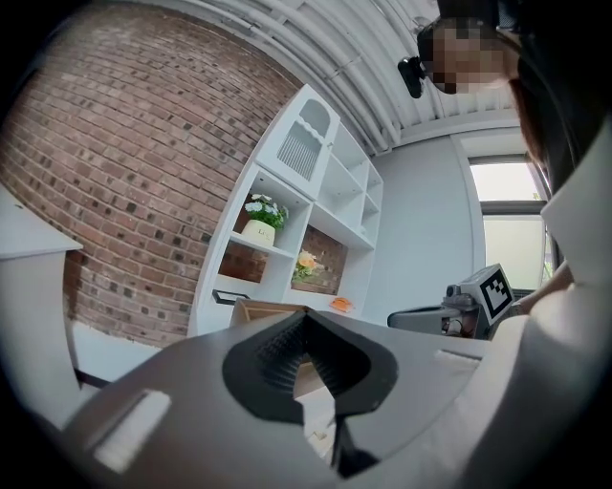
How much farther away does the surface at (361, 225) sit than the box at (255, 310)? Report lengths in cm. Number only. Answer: 93.2
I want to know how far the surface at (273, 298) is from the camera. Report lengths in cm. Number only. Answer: 57.7
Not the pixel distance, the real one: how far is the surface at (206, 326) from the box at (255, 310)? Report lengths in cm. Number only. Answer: 18.8
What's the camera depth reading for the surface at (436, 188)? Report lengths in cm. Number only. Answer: 106.5
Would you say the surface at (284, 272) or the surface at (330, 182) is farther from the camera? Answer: surface at (330, 182)
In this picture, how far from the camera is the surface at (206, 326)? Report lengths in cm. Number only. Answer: 28.9
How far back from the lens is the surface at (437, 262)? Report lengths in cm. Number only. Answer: 91.9
